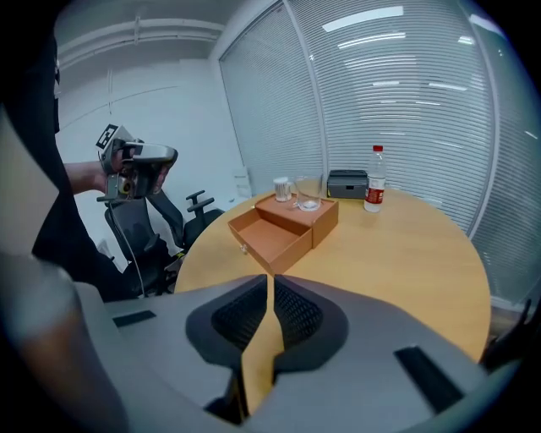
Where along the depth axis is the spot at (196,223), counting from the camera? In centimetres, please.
125.9
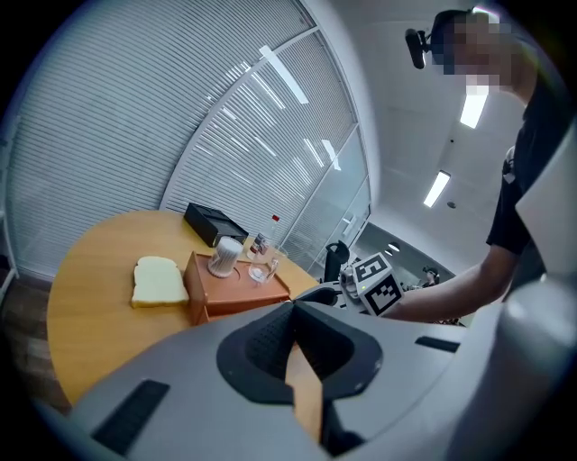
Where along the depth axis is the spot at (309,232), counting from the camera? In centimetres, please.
176.6
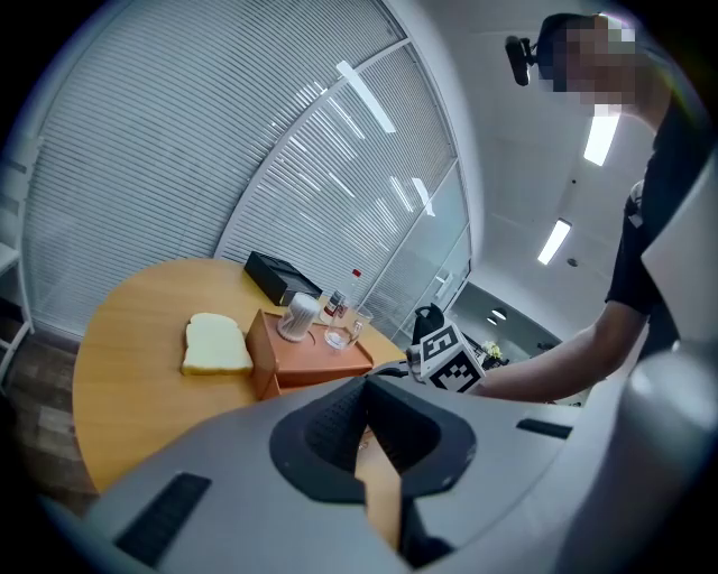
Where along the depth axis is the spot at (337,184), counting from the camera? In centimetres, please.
81.4
